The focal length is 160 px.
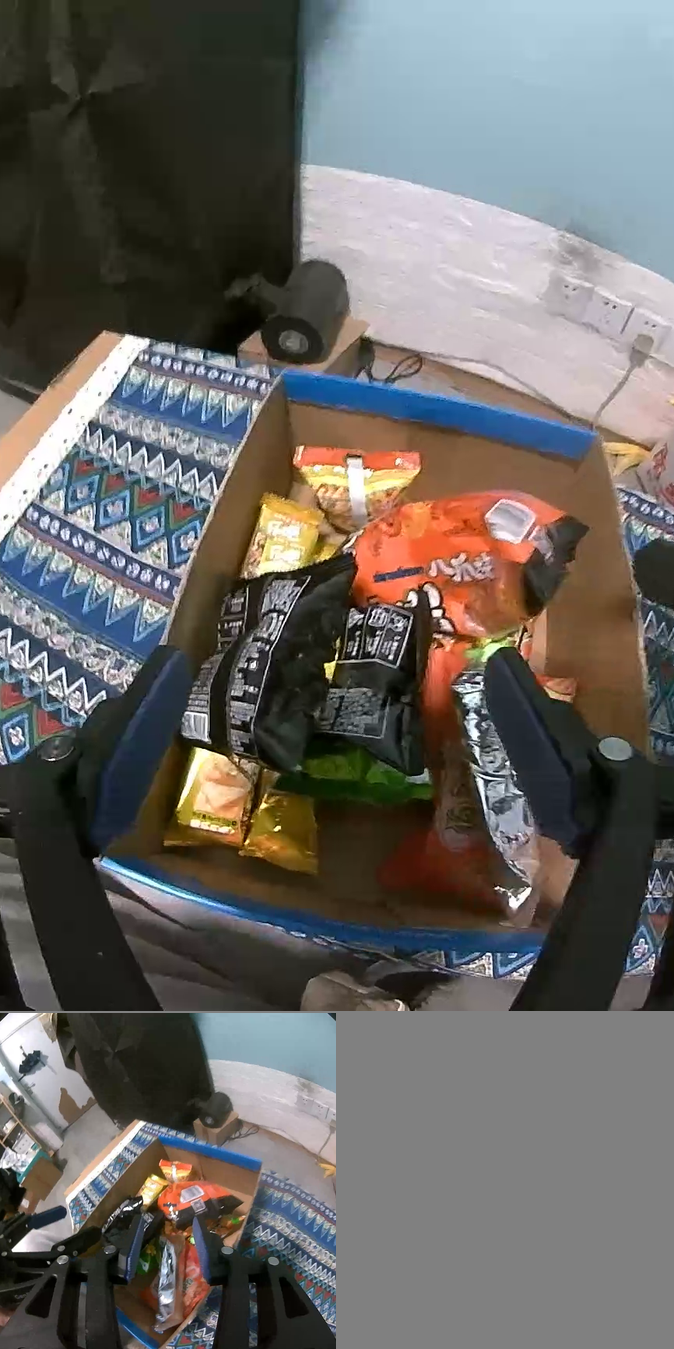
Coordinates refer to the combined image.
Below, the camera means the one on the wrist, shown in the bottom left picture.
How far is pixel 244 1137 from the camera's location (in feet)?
2.758

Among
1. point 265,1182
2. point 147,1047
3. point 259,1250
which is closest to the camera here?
point 259,1250

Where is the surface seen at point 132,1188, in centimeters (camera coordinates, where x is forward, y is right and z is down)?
(31.9, -7.2, 1.4)

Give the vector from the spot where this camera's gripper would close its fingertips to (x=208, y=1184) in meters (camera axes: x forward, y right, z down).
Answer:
(0.088, 0.056, -0.031)

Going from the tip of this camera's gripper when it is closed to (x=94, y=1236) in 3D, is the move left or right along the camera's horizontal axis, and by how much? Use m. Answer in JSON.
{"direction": "left", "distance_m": 0.069}

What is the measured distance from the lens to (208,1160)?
295 millimetres

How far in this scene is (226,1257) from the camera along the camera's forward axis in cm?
7.1

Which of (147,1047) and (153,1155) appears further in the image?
(147,1047)

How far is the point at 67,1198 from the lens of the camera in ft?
1.521

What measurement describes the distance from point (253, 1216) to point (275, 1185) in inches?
3.32

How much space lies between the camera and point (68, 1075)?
61.85 inches

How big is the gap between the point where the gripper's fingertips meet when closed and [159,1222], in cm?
10.8

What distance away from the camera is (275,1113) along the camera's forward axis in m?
0.646

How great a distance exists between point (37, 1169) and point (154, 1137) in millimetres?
1218

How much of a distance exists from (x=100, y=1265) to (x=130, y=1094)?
667 mm

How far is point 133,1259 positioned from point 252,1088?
35.09 inches

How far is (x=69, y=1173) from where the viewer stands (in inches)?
49.33

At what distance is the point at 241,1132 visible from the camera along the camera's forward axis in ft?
2.831

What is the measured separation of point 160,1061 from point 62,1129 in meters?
2.128

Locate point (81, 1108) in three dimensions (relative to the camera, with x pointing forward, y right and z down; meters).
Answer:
(2.015, -1.330, -1.111)

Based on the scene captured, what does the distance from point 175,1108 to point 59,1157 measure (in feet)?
4.913

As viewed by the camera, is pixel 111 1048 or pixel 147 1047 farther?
pixel 147 1047

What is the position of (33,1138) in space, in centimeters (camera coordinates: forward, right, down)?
(111.9, -133.9, -42.3)

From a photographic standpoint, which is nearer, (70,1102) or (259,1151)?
(259,1151)

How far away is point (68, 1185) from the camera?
46.00 inches

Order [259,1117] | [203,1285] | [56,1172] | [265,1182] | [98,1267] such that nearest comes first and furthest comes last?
[98,1267]
[203,1285]
[265,1182]
[259,1117]
[56,1172]

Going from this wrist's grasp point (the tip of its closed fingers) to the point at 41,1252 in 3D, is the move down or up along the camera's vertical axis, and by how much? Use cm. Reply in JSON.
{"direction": "down", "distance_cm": 2.1}
